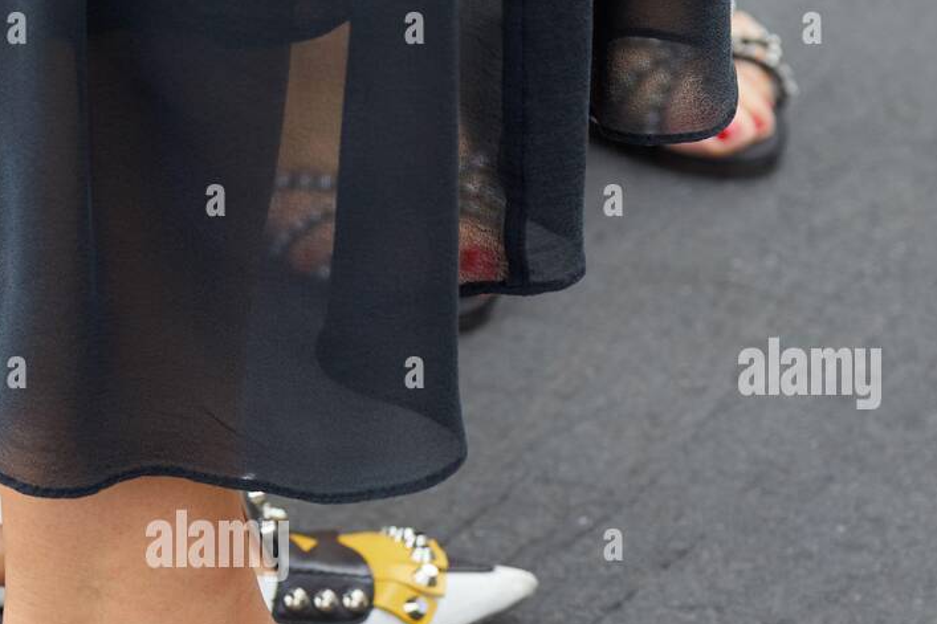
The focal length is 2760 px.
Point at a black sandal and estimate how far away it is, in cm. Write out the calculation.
Pixel: (756, 151)
Opposite edges: (712, 175), (783, 45)
Size in pixels = √((783 − 712)² + (175 − 45)²) = 148 px
Real size ≈ 7.7 cm
Depth = focal length × real size / size in pixels = 2760 × 7.7 / 148 = 143.6 cm
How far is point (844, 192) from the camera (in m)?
1.420
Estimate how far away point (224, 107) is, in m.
0.734
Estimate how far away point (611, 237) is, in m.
1.391
